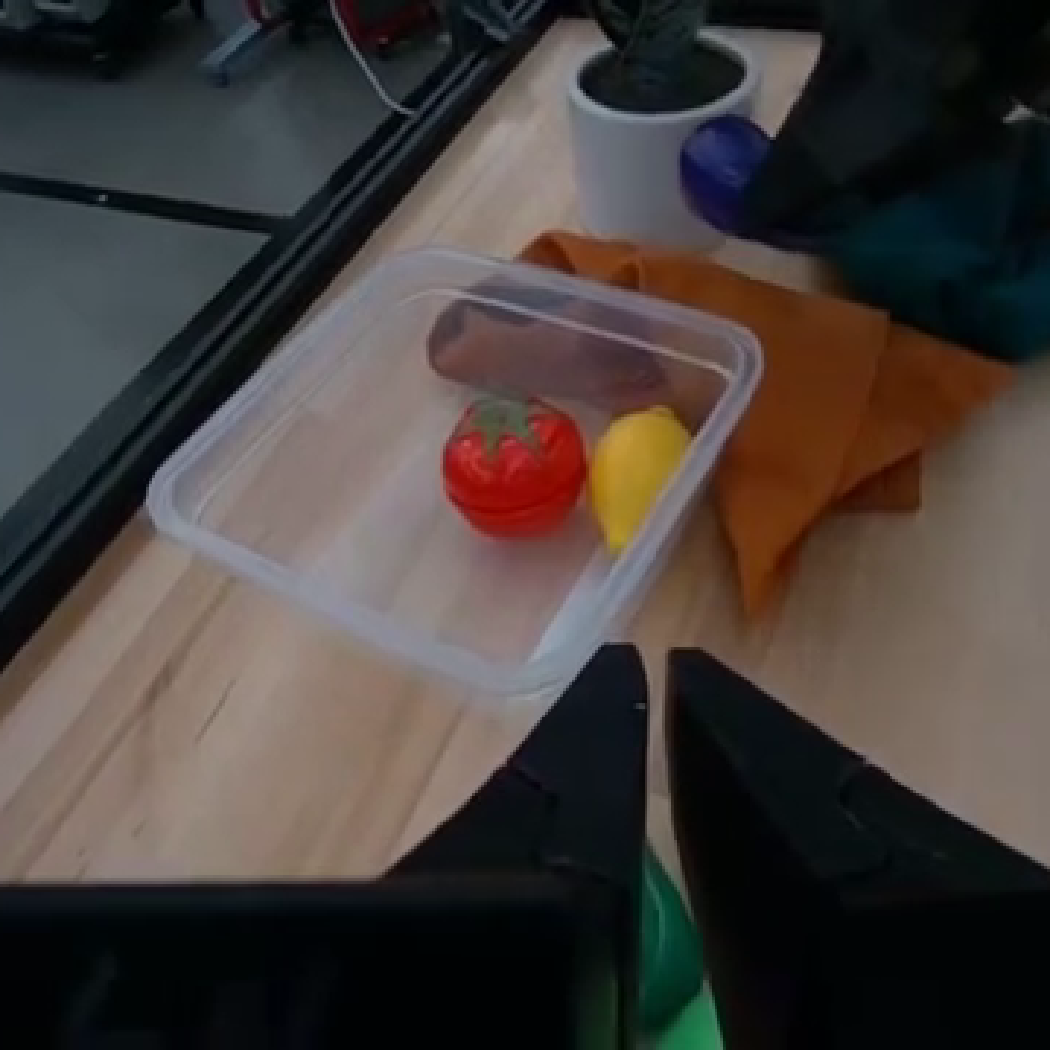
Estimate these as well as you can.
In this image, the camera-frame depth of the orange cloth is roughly thirty-four centimetres.
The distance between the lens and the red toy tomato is thirty-four centimetres.
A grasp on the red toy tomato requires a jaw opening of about five centimetres.
